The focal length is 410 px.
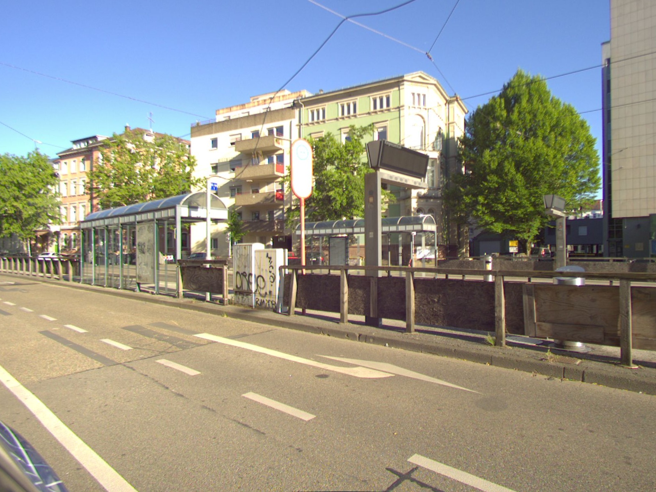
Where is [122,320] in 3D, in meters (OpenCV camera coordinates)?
(-4.36, 1.54, 8.90)

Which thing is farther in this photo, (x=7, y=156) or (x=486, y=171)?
(x=7, y=156)

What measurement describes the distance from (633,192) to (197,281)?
3527 centimetres

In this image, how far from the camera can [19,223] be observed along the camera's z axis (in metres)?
57.0

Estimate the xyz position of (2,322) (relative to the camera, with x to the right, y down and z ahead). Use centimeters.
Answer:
(-694, 160, 906)

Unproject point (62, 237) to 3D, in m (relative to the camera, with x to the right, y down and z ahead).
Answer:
(-39.08, -1.25, 62.13)

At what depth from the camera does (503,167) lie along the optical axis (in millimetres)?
28199

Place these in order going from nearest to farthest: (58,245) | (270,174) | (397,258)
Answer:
(397,258)
(270,174)
(58,245)

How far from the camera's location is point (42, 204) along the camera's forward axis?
55104mm

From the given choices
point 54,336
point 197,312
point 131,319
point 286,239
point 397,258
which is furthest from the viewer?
point 286,239

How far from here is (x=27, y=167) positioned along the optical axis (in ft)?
193

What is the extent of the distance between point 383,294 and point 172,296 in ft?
26.2

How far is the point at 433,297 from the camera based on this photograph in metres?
6.18

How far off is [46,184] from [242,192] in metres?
33.1

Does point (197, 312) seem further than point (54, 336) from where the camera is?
Yes

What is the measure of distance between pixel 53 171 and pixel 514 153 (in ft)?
198

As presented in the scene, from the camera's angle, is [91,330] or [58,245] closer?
[91,330]

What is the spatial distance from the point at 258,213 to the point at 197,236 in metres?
8.01

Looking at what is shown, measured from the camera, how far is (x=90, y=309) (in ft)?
35.4

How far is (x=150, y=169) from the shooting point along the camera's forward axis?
4708cm

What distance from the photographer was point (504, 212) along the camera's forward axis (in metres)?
31.1

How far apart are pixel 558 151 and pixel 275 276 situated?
26886 millimetres

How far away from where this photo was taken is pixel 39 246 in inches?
2581
